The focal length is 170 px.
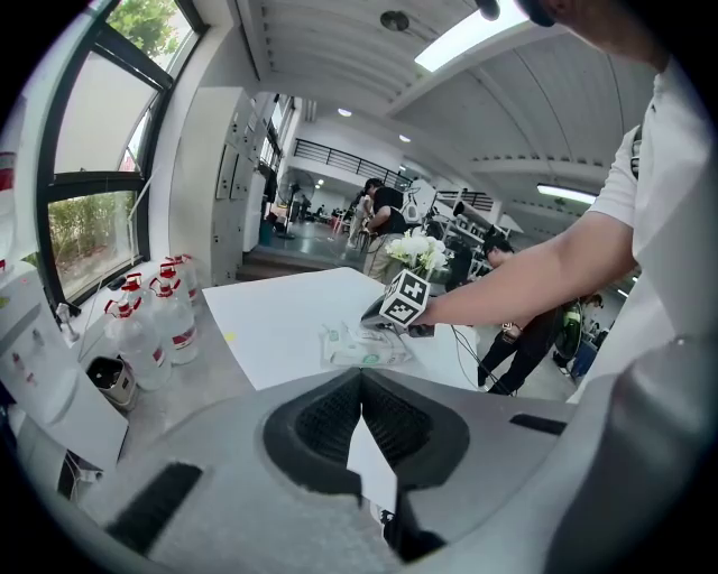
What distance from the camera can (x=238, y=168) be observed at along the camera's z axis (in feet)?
3.885

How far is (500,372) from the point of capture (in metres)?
1.561

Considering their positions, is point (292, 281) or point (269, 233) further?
point (269, 233)

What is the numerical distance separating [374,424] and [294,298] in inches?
18.88

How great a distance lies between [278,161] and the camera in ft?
15.838

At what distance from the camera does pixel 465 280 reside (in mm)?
2883

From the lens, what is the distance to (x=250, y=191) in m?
1.674

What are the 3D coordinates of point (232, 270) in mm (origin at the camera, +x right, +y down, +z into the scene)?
(-1447, -162, 1691)

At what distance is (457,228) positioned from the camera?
266.0cm

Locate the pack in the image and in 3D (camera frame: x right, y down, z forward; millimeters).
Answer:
(362, 345), at (10, 130, 347)

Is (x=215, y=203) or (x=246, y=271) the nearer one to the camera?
(x=215, y=203)

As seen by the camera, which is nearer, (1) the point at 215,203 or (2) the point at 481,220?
(1) the point at 215,203

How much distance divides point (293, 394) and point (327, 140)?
318.32 inches

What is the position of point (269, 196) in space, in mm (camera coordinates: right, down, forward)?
(-1902, -1898, 3161)

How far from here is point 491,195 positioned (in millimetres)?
3138

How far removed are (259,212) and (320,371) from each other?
263.3 cm

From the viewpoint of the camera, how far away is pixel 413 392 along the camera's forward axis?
0.069 meters

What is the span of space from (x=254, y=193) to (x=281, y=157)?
4787 millimetres
